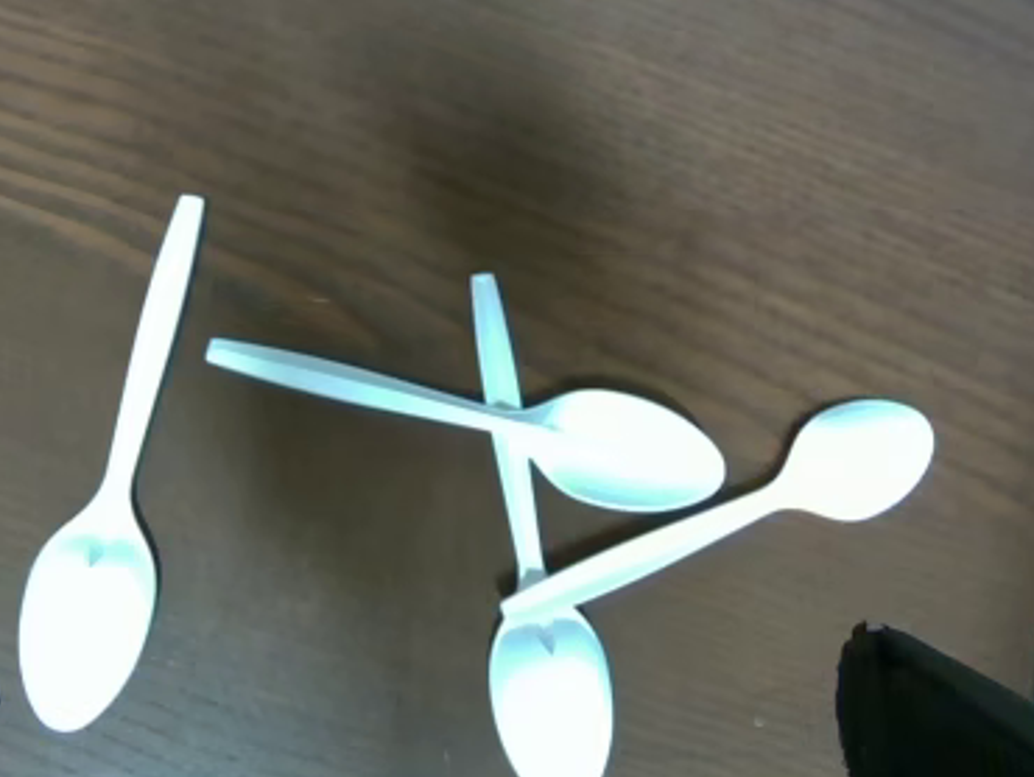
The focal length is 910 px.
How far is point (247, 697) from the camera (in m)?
0.269
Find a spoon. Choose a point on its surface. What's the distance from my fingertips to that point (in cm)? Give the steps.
Where the fingertips would meet: at (394, 678), depth ≈ 9.5 cm
Spoon: at (90, 588), depth ≈ 26.5 cm
Ahead = object depth - fingertip depth = 26.5 - 9.5 = 17.0 cm
Right of the fingertips ≈ -9.1 cm
Down from the fingertips ≈ 3.4 cm
Straight-line distance = sqrt(ahead^2 + right^2 + down^2) = sqrt(17.0^2 + (-9.1)^2 + 3.4^2) = 19.6 cm
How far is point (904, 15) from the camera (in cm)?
36.6
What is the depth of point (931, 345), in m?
0.326
